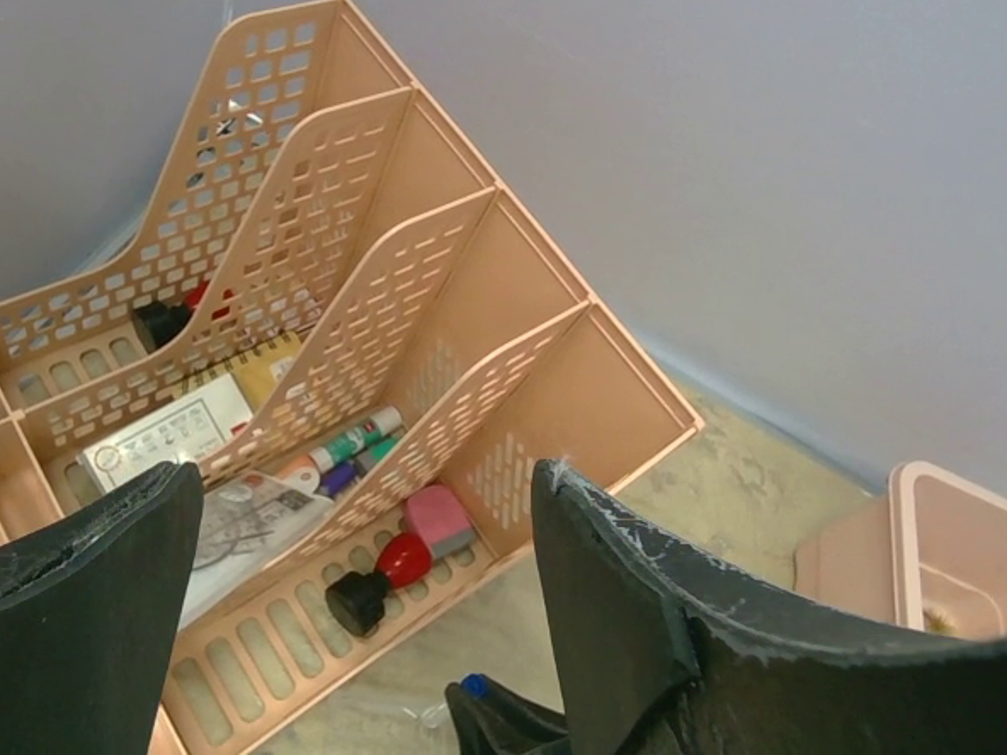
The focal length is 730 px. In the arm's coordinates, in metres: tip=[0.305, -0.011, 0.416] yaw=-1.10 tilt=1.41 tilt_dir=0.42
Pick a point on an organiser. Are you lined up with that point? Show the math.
Organiser: at (363, 206)
Where the gripper would land if it went straight down: (222, 714)
Gap right in the image ~ 0.043 m
Gap up in the image ~ 0.290 m
Image right, in the arm's axes = (cos(yaw), sin(yaw)) = (cos(-1.10), sin(-1.10)) = (0.454, -0.891)
Image up, in the arm's axes = (-sin(yaw), cos(yaw)) = (0.891, 0.454)
Move = gap right * image right + gap up * image up = 0.043 * (0.454, -0.891) + 0.290 * (0.891, 0.454) = (0.278, 0.093) m
New position = tip + move = (0.305, -0.011) + (0.278, 0.093) = (0.583, 0.082) m
Distance to move = sqrt(0.278**2 + 0.093**2) = 0.293 m
Lined up (within 0.02 m)? 0.293 >= 0.02, so no
